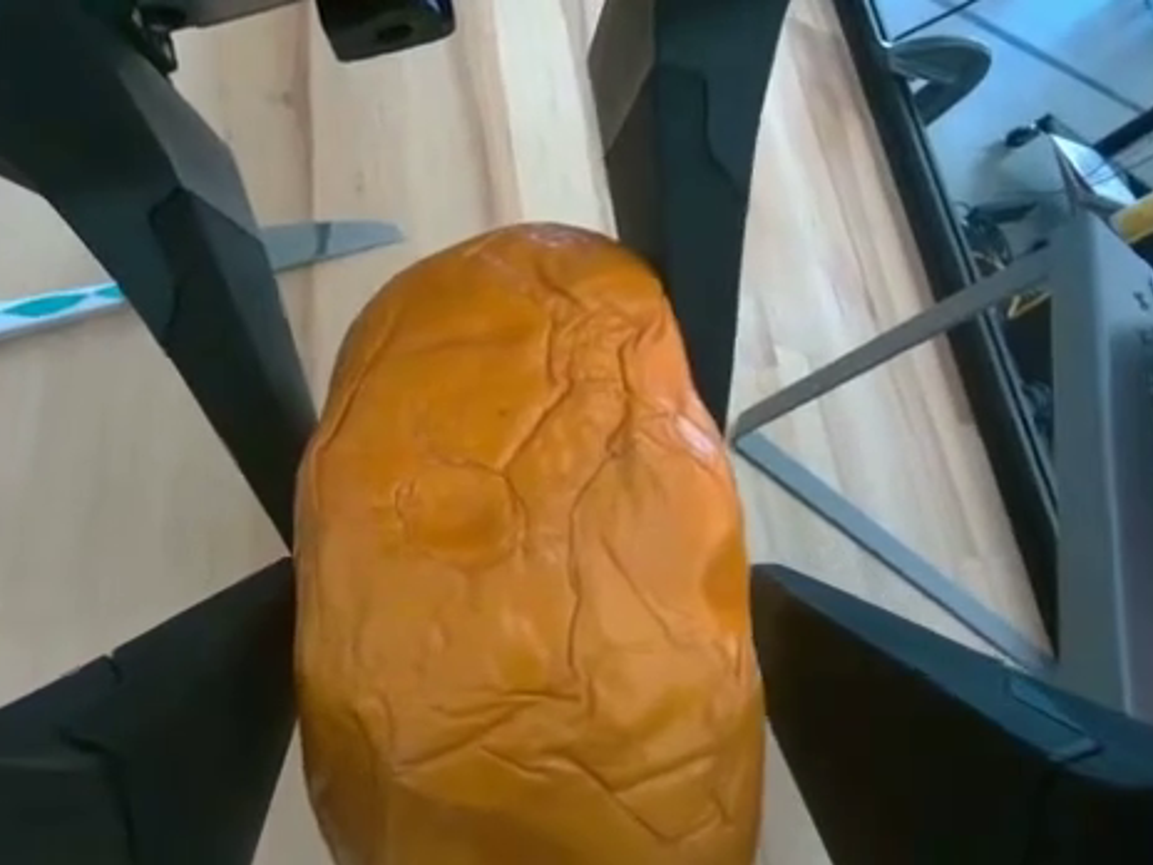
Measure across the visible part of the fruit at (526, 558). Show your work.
Real size ≈ 4.8 cm
Edge pixels: (294, 558), (746, 558)
Size in pixels = 746 - 294 = 452 px
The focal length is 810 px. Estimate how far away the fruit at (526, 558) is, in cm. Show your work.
Distance = focal length * real size / size in pixels = 810 * 4.8 / 452 = 8.6 cm
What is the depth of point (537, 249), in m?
0.104
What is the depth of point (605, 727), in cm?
7.2
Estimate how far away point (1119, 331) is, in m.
0.211
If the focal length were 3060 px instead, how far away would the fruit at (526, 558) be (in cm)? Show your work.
Distance = focal length * real size / size in pixels = 3060 * 4.8 / 452 = 32.5 cm
